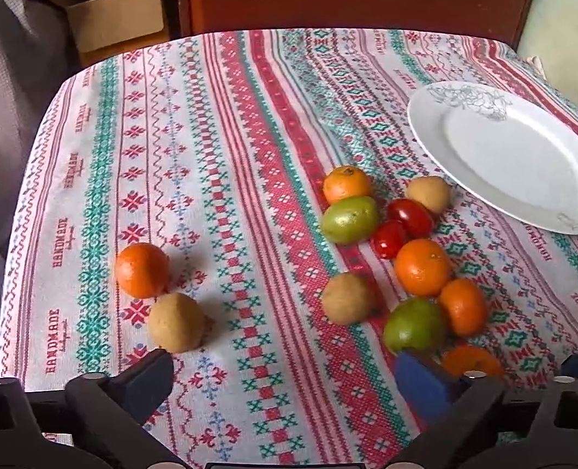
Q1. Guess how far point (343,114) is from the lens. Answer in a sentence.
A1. The z-distance from the camera to point (343,114) is 34.0 cm.

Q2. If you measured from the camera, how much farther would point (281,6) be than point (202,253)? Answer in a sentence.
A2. Relative to the camera, point (281,6) is deeper than point (202,253) by 15.0 cm.

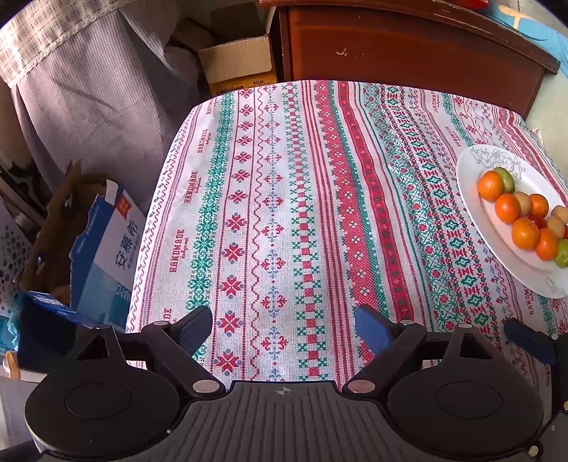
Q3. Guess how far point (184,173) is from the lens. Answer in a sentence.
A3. The z-distance from the camera to point (184,173) is 26.8 cm.

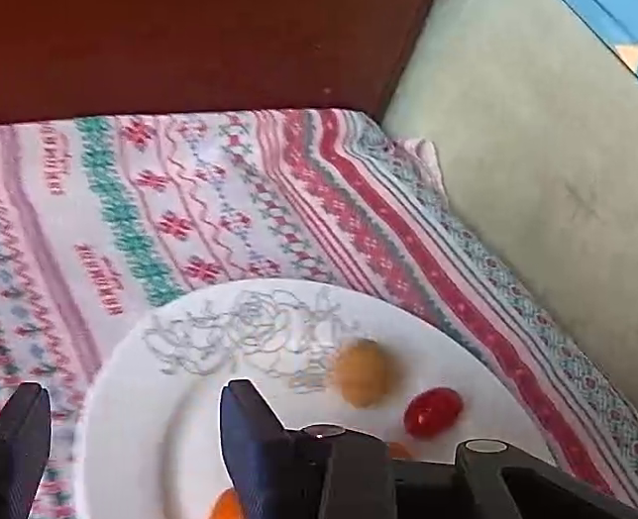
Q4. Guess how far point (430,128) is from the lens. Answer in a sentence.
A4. The z-distance from the camera to point (430,128) is 50.1 cm.

